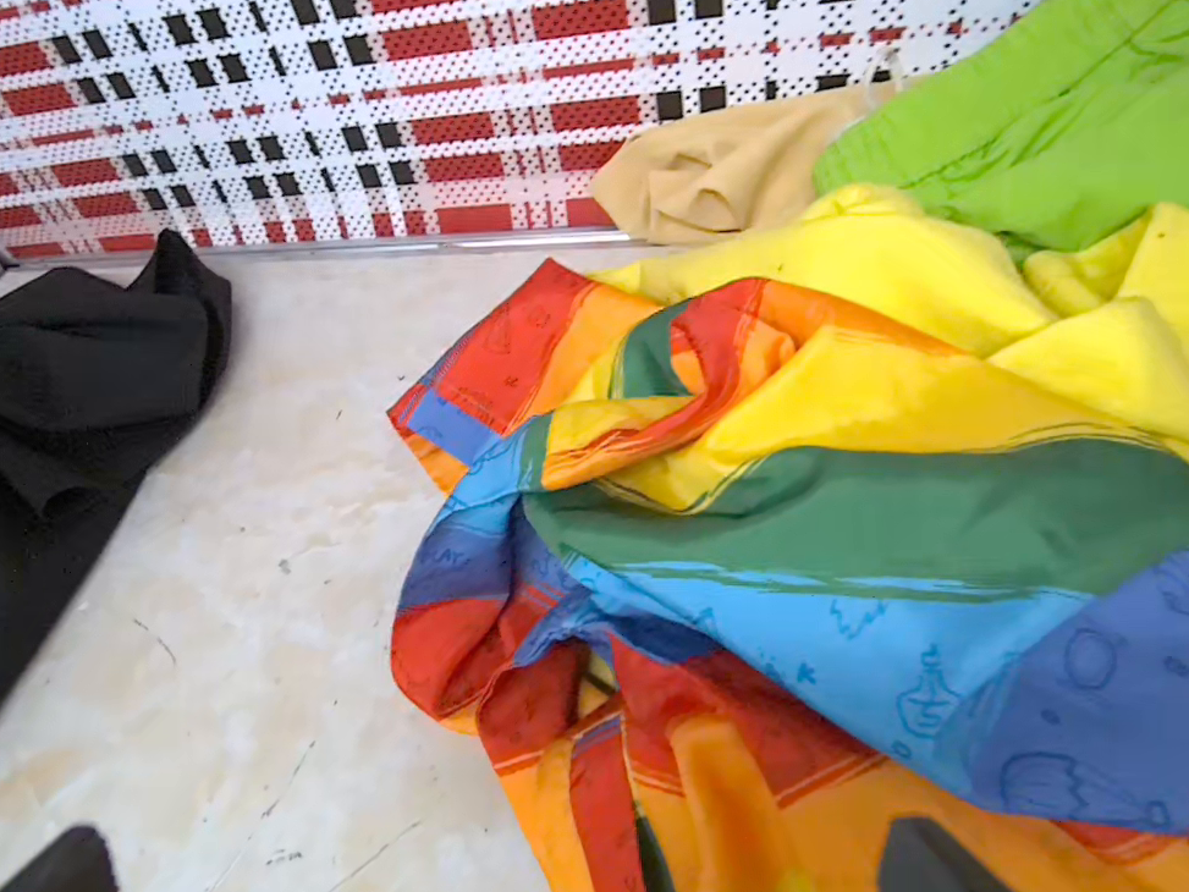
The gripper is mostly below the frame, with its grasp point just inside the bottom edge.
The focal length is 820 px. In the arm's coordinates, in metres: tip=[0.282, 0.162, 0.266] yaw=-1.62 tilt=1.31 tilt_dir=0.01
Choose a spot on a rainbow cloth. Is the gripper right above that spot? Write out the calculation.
Rainbow cloth: at (814, 587)
Where the gripper would land: below the image
Offset right in the image ≈ 0.069 m
Offset up in the image ≈ 0.105 m
Image right, in the arm's axes = (cos(yaw), sin(yaw)) = (cos(-1.62), sin(-1.62)) = (-0.049, -0.999)
Image up, in the arm's axes = (-sin(yaw), cos(yaw)) = (0.999, -0.049)
Move = offset right × image right + offset up × image up = 0.069 × (-0.049, -0.999) + 0.105 × (0.999, -0.049) = (0.102, -0.074) m
Target = tip + move = (0.282, 0.162) + (0.102, -0.074) = (0.384, 0.088) m
Length of the move = √(0.102² + (-0.074)²) = 0.126 m
Lined up (within 0.02 m)? 0.126 ≥ 0.02, so no
